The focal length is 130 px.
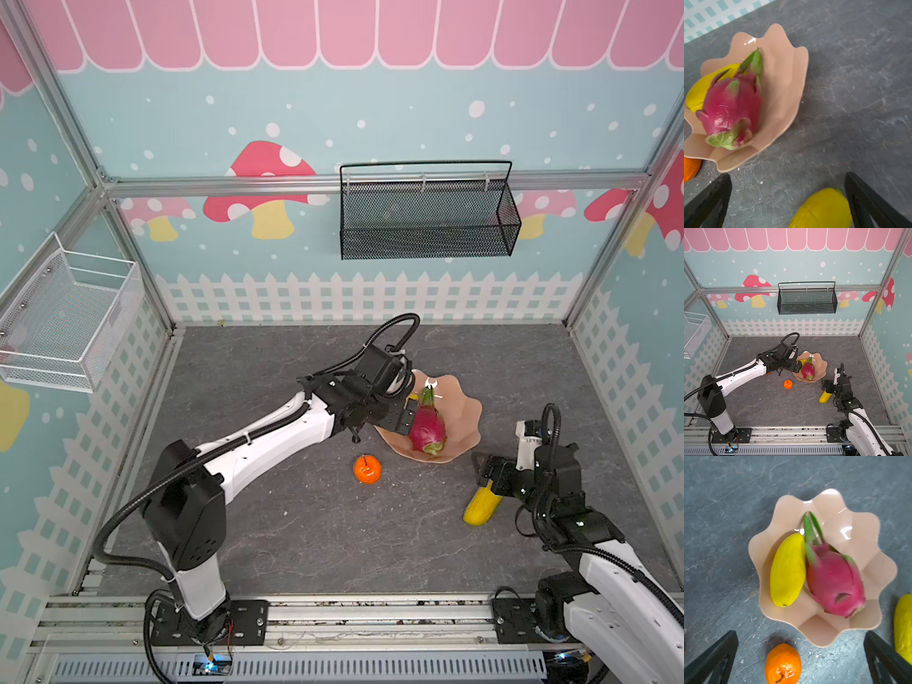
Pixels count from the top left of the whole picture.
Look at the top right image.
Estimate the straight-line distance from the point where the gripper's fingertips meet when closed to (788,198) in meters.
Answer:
0.110

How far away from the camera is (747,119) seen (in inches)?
6.93

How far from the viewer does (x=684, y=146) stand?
19.2cm

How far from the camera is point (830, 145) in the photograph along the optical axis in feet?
0.635

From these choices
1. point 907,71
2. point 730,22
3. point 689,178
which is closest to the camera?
point 907,71

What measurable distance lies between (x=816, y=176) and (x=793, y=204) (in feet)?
0.153

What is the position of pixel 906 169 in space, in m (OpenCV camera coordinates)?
(0.124, 0.059, 0.160)

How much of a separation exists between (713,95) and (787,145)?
132 mm

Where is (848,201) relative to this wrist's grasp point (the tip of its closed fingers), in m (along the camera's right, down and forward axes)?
(0.044, 0.012, 0.001)

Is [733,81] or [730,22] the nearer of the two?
[733,81]

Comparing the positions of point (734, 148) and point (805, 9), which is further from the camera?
point (805, 9)

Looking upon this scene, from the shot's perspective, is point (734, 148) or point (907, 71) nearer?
point (734, 148)

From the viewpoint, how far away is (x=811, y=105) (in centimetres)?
22.4

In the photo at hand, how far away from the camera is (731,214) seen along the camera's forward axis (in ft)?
0.655

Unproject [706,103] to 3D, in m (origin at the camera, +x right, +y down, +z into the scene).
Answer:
(-0.128, -0.014, 0.168)

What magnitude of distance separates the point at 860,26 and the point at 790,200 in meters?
0.312

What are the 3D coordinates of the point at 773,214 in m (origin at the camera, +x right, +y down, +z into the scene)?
(-0.036, 0.133, 0.182)

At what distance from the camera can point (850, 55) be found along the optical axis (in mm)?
237

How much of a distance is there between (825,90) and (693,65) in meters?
0.480

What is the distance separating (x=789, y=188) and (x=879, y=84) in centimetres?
19.7

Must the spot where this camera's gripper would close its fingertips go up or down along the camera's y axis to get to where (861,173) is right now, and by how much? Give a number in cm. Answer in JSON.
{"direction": "down", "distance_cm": 2.3}

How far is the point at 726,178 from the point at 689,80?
455 millimetres

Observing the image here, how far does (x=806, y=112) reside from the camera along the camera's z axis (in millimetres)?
222

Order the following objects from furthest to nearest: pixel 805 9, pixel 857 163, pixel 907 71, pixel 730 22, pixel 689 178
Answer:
pixel 730 22
pixel 805 9
pixel 689 178
pixel 907 71
pixel 857 163

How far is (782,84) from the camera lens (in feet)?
0.795

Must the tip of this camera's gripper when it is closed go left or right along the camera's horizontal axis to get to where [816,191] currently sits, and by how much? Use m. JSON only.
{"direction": "right", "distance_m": 0.032}

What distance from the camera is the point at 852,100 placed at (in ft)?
0.679
